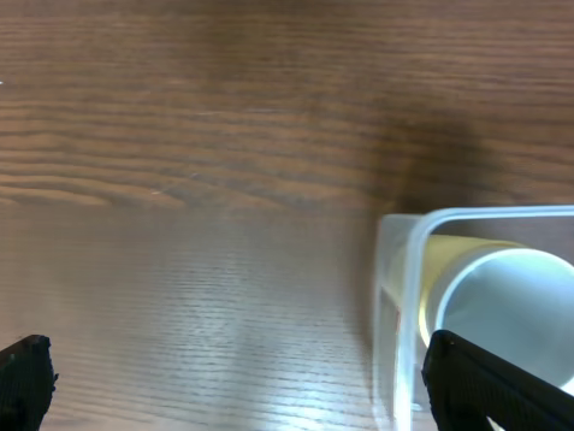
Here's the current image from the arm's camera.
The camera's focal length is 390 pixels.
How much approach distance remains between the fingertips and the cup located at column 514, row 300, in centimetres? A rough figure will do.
About 10 cm, forward only.
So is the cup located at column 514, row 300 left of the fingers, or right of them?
It's right for the cup located at column 514, row 300.
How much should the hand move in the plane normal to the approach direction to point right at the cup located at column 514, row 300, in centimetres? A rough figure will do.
Aligning the claw with the cup located at column 514, row 300 in the gripper frame takes 16 cm to the right and 7 cm down.
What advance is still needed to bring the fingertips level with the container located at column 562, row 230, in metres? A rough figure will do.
Approx. 0.18 m.
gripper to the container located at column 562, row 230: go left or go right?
Right for the container located at column 562, row 230.
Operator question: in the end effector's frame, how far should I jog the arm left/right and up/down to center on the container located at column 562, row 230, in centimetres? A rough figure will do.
Move the gripper 24 cm to the right and 6 cm down.
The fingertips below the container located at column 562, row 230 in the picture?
Yes.
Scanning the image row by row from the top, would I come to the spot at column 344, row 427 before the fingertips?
No.
